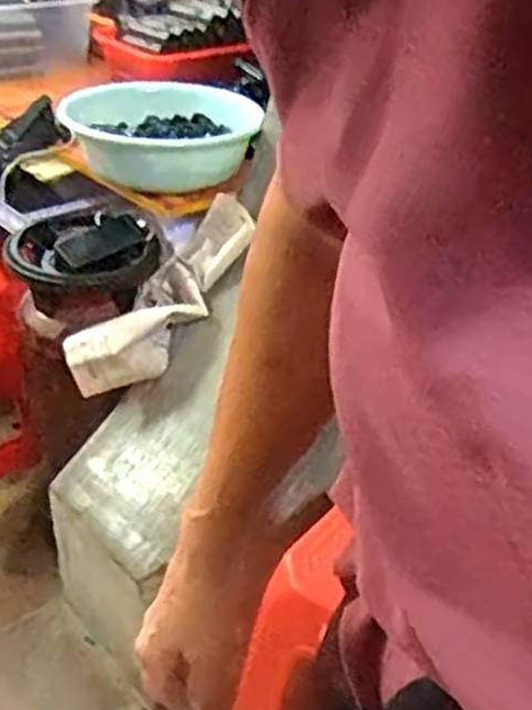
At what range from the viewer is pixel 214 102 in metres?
1.423

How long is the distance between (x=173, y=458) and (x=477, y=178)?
103.2 centimetres

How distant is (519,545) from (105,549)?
41.35 inches

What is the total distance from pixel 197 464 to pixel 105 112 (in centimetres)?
55.1

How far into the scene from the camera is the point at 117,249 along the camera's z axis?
1.232m

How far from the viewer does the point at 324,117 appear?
24.5 cm

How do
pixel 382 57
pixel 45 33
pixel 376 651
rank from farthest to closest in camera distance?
1. pixel 45 33
2. pixel 376 651
3. pixel 382 57

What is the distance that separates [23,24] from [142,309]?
0.718 m

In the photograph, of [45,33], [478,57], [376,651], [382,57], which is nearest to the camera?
[478,57]

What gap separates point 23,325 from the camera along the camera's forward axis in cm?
132.4

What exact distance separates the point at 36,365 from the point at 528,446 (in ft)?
4.125

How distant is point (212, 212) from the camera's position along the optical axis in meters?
1.234

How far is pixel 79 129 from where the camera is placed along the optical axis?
47.07 inches

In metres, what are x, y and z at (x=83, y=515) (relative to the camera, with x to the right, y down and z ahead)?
(-0.268, 0.237, 1.220)

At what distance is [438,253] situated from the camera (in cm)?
21.5

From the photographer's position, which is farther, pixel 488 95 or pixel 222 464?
pixel 222 464

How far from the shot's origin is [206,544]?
0.506 meters

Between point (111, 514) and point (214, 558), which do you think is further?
point (111, 514)

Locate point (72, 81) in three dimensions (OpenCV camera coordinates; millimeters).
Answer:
(-375, -529, 1670)

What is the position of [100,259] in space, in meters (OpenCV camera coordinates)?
(-0.240, -0.138, 1.224)

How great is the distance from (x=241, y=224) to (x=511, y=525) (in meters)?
1.041

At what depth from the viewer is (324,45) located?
24.1 centimetres
